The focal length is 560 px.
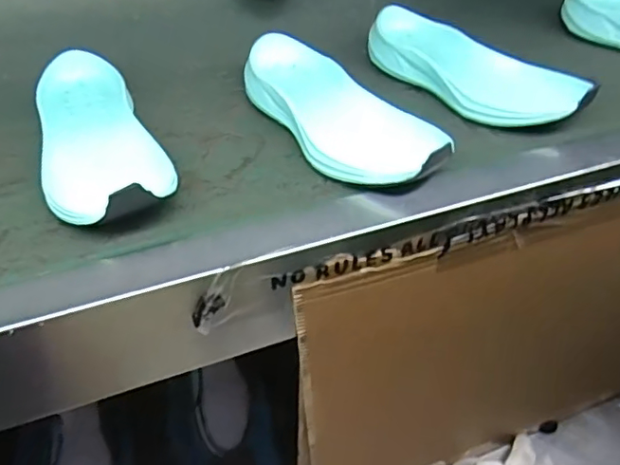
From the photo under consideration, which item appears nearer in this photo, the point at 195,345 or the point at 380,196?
the point at 380,196

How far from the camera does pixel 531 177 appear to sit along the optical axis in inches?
16.53

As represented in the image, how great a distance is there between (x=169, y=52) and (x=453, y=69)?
309mm

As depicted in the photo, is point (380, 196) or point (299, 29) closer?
point (380, 196)

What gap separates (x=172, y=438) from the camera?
2.356ft

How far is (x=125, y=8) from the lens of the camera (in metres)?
0.69

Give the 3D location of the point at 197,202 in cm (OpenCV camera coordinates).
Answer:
(-8.3, -2.2, 41.8)

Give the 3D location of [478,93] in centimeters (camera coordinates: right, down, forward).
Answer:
(14.6, -12.0, 48.8)

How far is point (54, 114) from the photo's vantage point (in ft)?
1.47

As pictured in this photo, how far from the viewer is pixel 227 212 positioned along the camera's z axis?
41.0cm

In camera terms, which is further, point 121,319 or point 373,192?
point 121,319

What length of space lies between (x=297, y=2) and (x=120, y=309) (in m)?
0.43

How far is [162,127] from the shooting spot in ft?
1.63

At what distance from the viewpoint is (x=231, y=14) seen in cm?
68.2

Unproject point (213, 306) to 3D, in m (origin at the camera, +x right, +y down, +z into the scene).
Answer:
(-0.063, 0.048, 0.372)

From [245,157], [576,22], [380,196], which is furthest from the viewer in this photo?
[576,22]

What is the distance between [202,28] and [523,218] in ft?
1.42

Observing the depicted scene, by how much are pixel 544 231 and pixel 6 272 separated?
390 millimetres

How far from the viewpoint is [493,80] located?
1.593ft

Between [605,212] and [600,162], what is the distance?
48mm

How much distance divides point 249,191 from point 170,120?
0.13 m

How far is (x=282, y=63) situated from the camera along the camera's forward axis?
19.29 inches

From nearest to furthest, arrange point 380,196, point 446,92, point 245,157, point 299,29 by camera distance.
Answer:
point 380,196 → point 245,157 → point 446,92 → point 299,29
